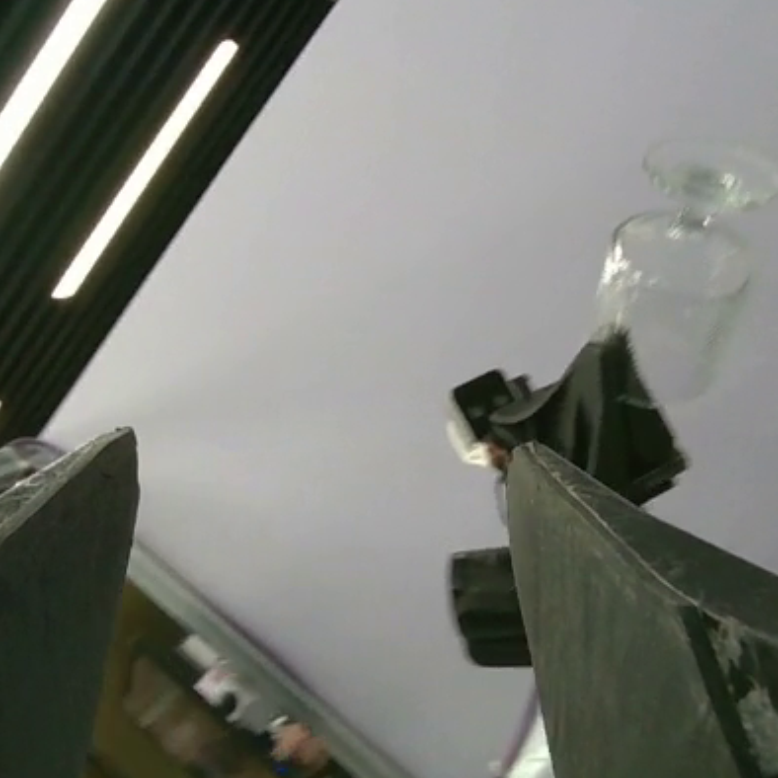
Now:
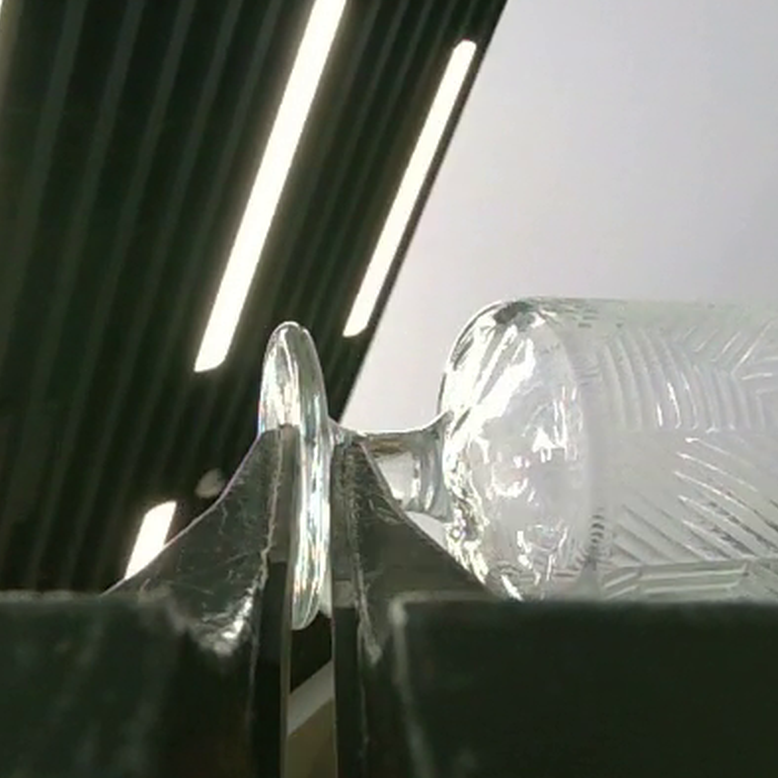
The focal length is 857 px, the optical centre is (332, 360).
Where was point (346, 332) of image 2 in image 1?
[56, 292]
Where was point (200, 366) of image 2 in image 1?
out of view
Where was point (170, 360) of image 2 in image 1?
out of view
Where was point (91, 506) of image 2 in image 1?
out of view
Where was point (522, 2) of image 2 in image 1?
[350, 5]
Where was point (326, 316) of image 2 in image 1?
[39, 274]
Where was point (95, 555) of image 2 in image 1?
out of view
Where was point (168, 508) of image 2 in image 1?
out of view
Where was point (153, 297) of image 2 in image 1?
out of view
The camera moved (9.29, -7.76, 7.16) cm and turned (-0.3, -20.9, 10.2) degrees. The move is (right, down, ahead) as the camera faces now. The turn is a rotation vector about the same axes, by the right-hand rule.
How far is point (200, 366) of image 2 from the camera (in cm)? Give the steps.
Same point in image 1: out of view, so can't triangulate
Depth ≈ 290.8 cm
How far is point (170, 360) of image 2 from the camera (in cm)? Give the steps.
Same point in image 1: out of view, so can't triangulate
Depth ≈ 274.6 cm
